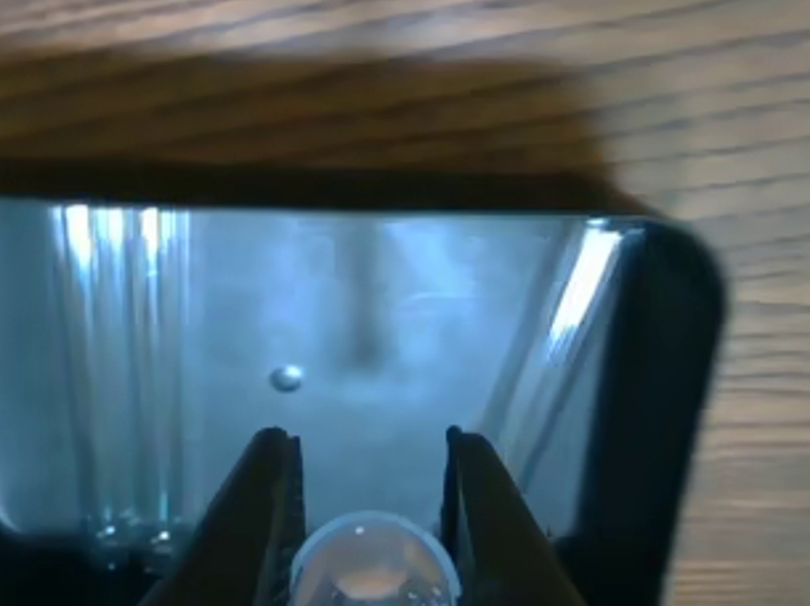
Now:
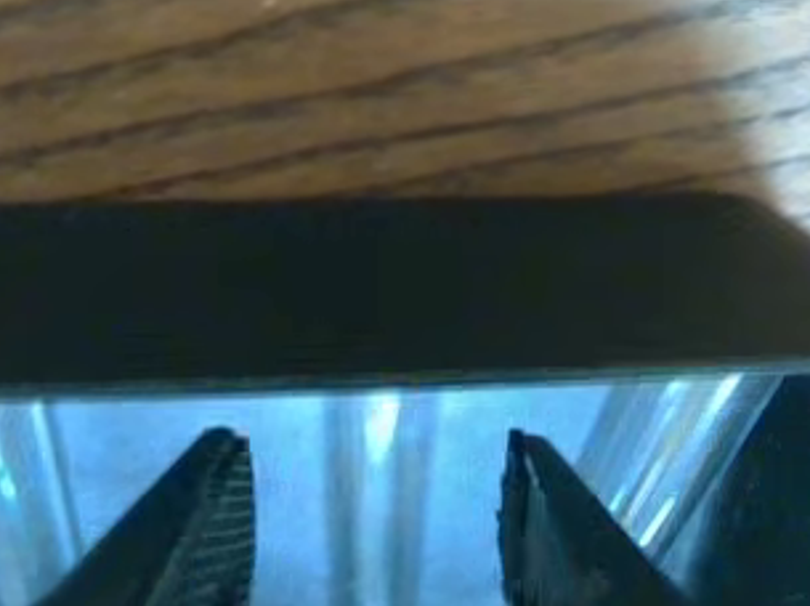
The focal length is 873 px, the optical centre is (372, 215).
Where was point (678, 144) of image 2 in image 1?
[557, 149]
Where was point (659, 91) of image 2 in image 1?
[545, 118]
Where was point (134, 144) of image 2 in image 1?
[257, 136]
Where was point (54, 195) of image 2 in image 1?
[209, 163]
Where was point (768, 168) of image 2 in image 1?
[610, 166]
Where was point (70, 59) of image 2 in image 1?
[229, 86]
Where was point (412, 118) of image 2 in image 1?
[409, 127]
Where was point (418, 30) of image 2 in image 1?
[413, 79]
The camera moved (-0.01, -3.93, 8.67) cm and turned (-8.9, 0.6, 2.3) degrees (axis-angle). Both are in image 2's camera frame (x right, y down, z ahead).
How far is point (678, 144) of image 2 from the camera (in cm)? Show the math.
Same point in image 1: (557, 149)
Lens distortion: small
Corrected for the turn = (557, 149) rotated by (8.9, -0.6, -2.3) degrees = (546, 3)
Shift in y = 3 - 144 = -141 px
Pixels from centre = 3 - 215 = -212 px
Depth = (focal length * move down - pixels from centre * move ahead) / shift = (873 * (-3.93) - (-212) * 8.67) / (-141) = (-3430.89 - (-1838.04)) / (-141) = -1592.85 / (-141) = 11.3 cm
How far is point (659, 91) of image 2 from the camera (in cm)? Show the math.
Same point in image 1: (545, 118)
Lens distortion: small
Corrected for the turn = (545, 118) rotated by (8.9, -0.6, -2.3) degrees = (534, -29)
Shift in x = 534 - 659 = -125 px
Pixels from centre = 534 - 372 = 162 px
Depth = (focal length * move right - pixels from centre * move ahead) / shift = (873 * (-0.01) - 162 * 8.67) / (-125) = (-8.73 - 1404.54) / (-125) = -1413.27 / (-125) = 11.3 cm
